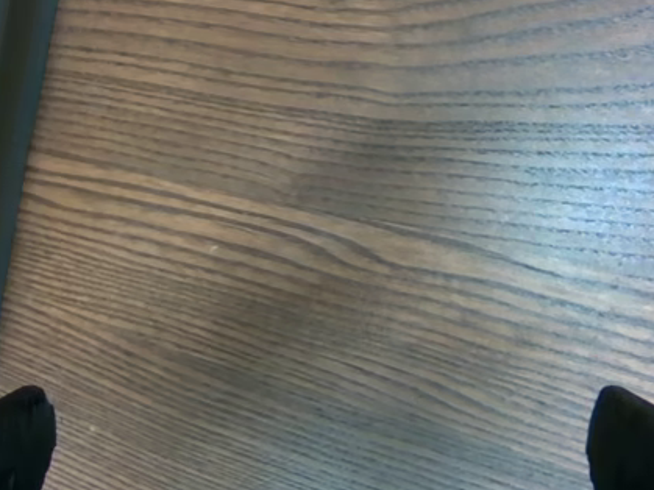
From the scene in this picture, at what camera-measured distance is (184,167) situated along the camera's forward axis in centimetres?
21.5

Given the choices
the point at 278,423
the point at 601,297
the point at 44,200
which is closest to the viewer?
the point at 601,297

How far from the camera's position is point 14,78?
8.16 inches

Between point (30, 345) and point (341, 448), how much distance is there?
15.3cm

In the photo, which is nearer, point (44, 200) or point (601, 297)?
point (601, 297)

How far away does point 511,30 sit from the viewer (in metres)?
0.185

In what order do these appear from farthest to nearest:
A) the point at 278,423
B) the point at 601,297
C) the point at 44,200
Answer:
the point at 44,200, the point at 278,423, the point at 601,297

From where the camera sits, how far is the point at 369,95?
19.7 centimetres

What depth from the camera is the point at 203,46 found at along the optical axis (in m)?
0.212

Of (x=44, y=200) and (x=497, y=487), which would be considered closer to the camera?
(x=497, y=487)

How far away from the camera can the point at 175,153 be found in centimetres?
21.6

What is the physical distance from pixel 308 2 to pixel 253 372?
152 millimetres

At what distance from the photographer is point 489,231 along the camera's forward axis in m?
0.188

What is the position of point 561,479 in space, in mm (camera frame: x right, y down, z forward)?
(84, 84, 184)

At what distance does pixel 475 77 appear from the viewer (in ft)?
0.617

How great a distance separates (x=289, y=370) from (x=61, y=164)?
140 mm

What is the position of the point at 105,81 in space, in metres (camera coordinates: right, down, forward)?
(-0.100, -0.073, 0.223)

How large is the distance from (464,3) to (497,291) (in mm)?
107

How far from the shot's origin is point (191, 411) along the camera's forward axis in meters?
0.217

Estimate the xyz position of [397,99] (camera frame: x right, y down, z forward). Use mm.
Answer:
(27, -56, 195)

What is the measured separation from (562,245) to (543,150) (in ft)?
0.114

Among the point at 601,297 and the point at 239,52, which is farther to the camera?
the point at 239,52

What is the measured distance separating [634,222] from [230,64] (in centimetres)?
16.5
